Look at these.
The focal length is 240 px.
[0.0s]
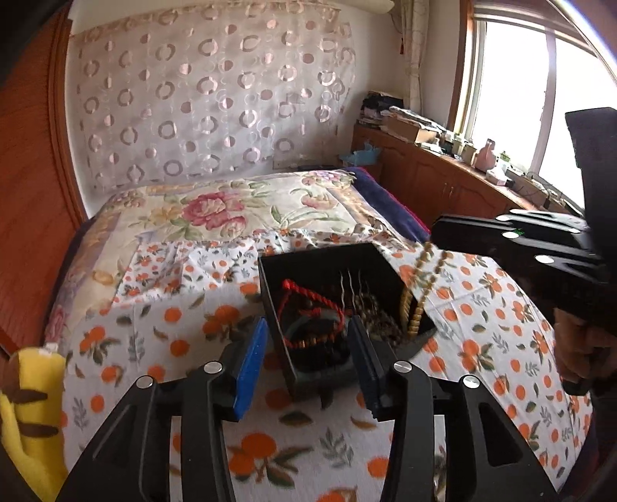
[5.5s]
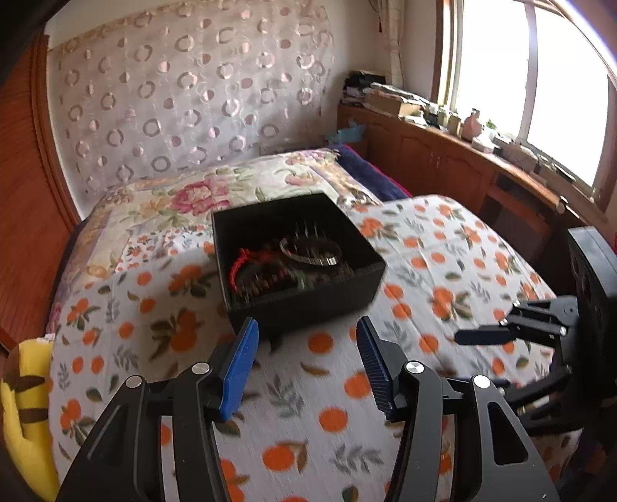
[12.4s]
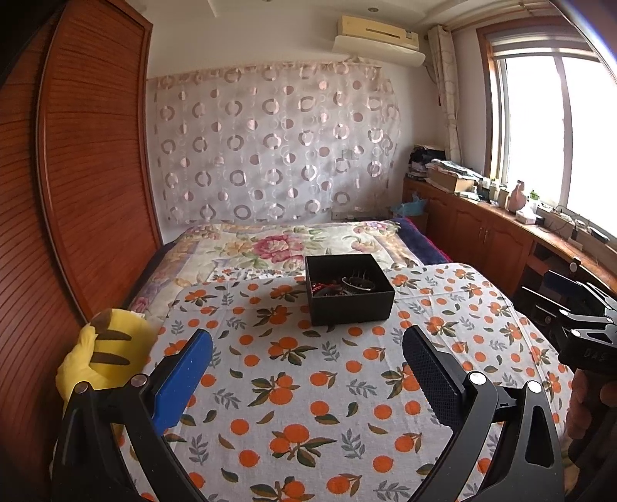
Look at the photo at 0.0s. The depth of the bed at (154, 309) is 0.22 metres.
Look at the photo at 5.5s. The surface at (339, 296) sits 0.18 metres from the camera.
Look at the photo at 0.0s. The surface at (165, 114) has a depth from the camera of 1.25 metres.
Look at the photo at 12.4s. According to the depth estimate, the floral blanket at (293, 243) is 1.25 metres from the camera.
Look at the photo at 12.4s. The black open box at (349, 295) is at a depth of 0.33 metres.
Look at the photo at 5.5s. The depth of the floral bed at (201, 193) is 0.92 metres.
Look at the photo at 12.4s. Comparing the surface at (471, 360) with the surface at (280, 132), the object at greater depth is the surface at (280, 132).
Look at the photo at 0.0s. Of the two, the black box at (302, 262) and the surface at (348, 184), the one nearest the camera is the black box at (302, 262).
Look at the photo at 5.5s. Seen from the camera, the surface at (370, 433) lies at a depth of 0.14 metres.
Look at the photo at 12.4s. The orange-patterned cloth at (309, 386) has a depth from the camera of 0.26 metres.
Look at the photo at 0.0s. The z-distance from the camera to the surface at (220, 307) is 0.24 metres.
